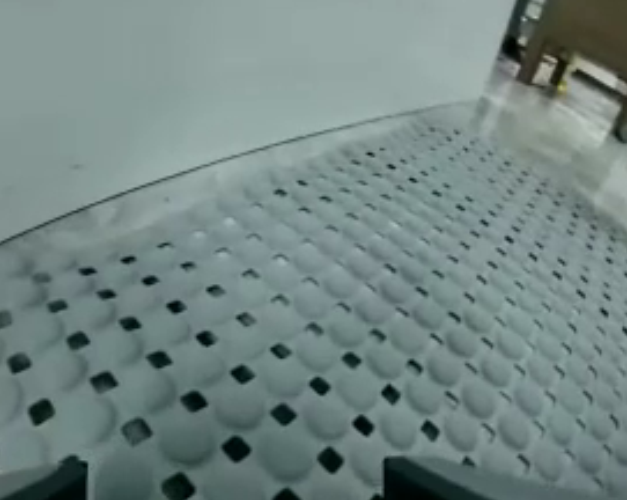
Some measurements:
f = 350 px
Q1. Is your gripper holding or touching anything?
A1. No object can be seen held in the gripper, and it isn't clear whether it is touching the bumpy surface.

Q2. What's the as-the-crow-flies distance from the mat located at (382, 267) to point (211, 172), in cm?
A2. 16.8 centimetres

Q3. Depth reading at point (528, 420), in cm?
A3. 18.6 centimetres

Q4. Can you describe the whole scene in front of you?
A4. A pale grey-white mat-like surface covered in rounded bumps and small diamond-shaped holes fills most of the view. A smooth, plain whitish surface rises along its far left side. In the top right corner there is a shiny floor with part of a brown piece of furniture standing on it.

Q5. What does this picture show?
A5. It shows a pale, bumpy surface with rows of small dark holes, next to a smooth white surface, with some brown furniture in the background.

